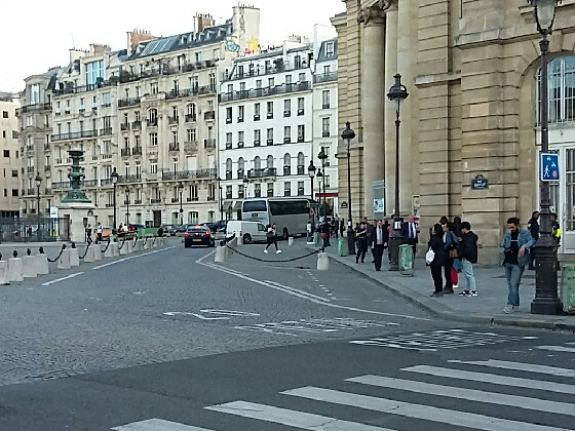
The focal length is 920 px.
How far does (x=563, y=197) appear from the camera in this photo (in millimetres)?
29876

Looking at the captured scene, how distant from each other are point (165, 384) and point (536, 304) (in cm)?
931

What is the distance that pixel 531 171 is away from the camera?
3089cm

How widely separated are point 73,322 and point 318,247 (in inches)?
1663

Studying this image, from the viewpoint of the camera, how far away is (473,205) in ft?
104

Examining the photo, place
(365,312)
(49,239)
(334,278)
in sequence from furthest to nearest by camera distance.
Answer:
(49,239), (334,278), (365,312)

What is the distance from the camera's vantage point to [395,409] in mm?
8488

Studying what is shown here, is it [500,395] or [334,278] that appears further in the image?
[334,278]

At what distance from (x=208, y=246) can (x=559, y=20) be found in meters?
40.2

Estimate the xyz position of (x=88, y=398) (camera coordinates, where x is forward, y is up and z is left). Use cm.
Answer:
(921, -184, 199)

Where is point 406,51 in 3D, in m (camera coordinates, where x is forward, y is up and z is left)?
(41.47, 7.41, -5.37)

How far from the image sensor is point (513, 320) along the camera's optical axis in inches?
652

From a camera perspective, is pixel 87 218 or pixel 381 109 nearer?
pixel 381 109

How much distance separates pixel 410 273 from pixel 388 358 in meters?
16.8

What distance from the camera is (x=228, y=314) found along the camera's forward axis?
59.7 ft

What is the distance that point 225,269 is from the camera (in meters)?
35.5

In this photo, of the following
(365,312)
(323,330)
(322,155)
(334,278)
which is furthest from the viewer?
(322,155)

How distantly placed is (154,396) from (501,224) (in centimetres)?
2345

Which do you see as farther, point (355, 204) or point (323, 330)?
point (355, 204)

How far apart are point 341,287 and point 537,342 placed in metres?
12.4

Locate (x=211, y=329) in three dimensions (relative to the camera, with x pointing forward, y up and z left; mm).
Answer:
(15470, -1929, 1288)

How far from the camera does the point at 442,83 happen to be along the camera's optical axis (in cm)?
3574

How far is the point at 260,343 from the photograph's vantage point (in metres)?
13.7
